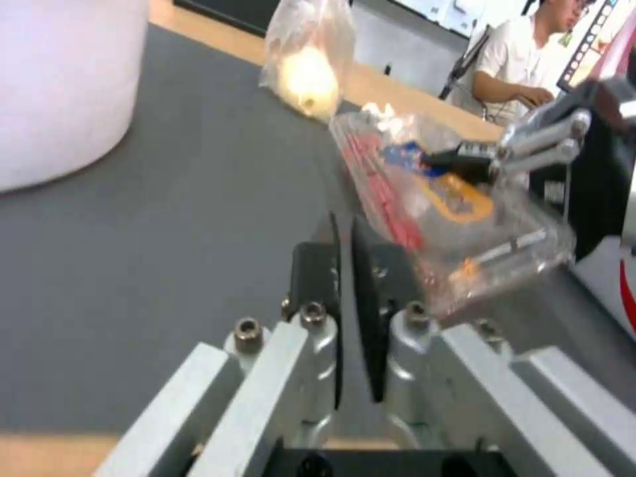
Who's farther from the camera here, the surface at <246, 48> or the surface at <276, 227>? The surface at <246, 48>
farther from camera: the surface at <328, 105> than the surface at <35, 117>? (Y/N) Y
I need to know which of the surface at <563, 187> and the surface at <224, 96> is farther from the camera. The surface at <224, 96>
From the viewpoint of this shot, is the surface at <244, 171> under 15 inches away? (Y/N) Y
